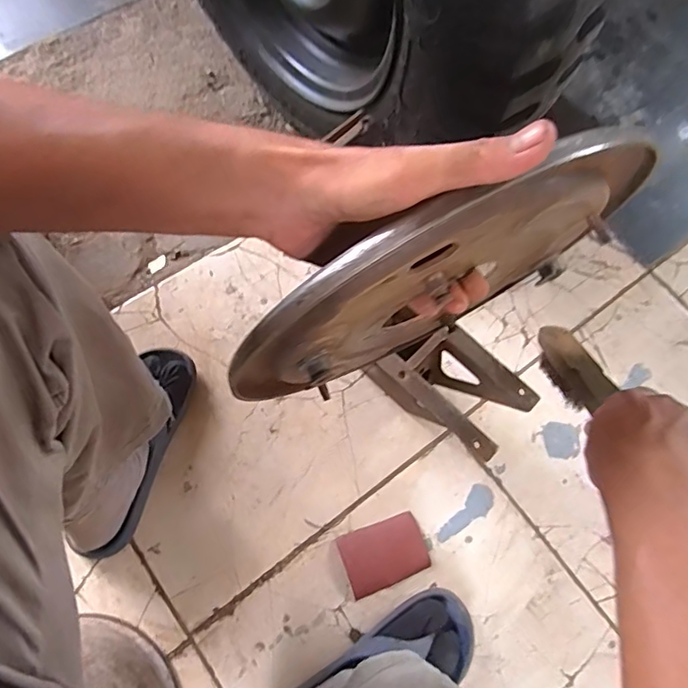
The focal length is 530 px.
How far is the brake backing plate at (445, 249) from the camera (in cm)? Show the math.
Edges: (231, 360), (655, 156)
True span ≈ 30.9 cm
Apparent span = √((655 − 231)² + (360 − 156)²) = 471 px
Depth = focal length × true span / apparent span = 530 × 30.9 / 471 = 34.8 cm
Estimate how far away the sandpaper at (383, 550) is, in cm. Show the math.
Edges: (345, 570), (425, 540)
True span ≈ 10.6 cm
Apparent span = √((425 − 345)² + (570 − 540)²) = 85 px
Depth = focal length × true span / apparent span = 530 × 10.6 / 85 = 66.1 cm
